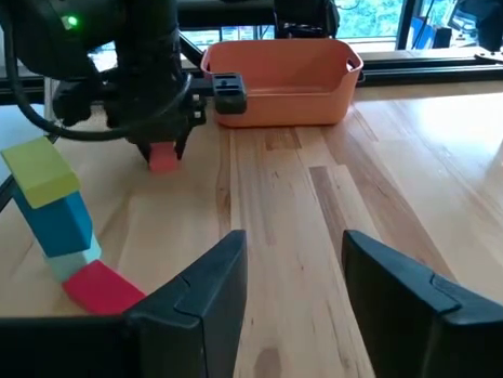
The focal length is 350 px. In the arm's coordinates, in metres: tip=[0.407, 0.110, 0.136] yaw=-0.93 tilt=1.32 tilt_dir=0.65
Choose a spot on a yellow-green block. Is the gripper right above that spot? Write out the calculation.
Yellow-green block: at (42, 173)
Going straight down, the gripper lands: below the image
Offset right in the image: about -0.149 m
Offset up in the image: about 0.098 m
Image right, in the arm's axes = (cos(yaw), sin(yaw)) = (cos(-0.93), sin(-0.93)) = (0.598, -0.802)
Image up, in the arm's axes = (-sin(yaw), cos(yaw)) = (0.802, 0.598)
Move = offset right * image right + offset up * image up = -0.149 * (0.598, -0.802) + 0.098 * (0.802, 0.598) = (-0.011, 0.178) m
Target = tip + move = (0.407, 0.110) + (-0.011, 0.178) = (0.396, 0.288) m
Distance to move = sqrt((-0.011)^2 + 0.178^2) = 0.178 m
Lined up (within 0.02 m)? 0.178 >= 0.02, so no
